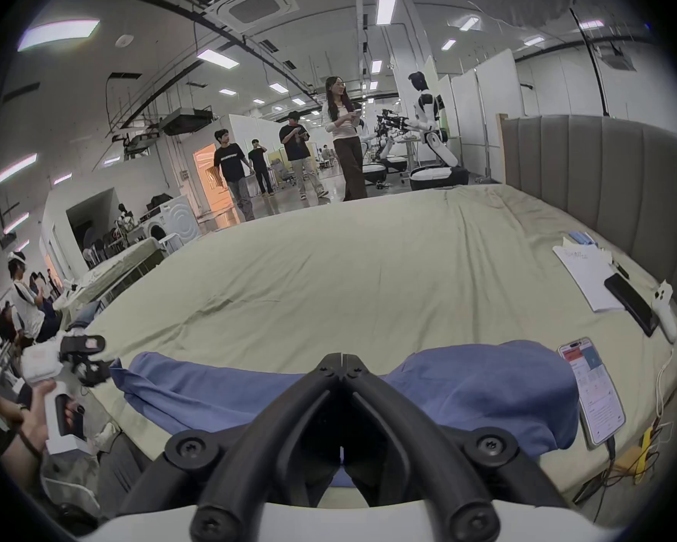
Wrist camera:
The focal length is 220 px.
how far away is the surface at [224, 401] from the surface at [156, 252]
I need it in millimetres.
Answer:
Somewhere around 2239 millimetres.
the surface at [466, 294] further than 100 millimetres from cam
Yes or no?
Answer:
yes
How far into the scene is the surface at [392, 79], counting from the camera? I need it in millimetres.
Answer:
Estimated at 5542 millimetres.
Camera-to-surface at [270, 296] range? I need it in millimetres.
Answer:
Maybe 453 millimetres.
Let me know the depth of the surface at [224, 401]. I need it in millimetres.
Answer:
It's about 233 millimetres away.
